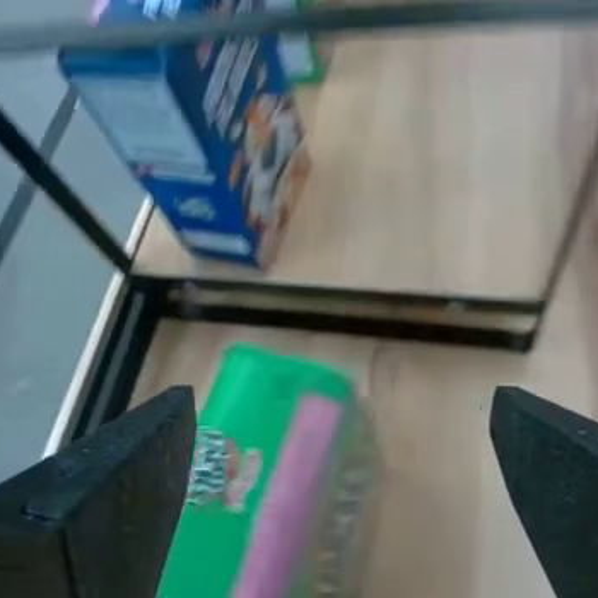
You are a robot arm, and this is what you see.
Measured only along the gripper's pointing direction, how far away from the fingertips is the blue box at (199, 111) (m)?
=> around 0.101 m
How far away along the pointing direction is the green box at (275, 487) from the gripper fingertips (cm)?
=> around 2.0 cm
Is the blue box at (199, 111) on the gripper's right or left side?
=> left
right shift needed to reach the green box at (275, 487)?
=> no
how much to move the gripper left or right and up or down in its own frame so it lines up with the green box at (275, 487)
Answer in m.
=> left: 0.015 m; down: 0.034 m
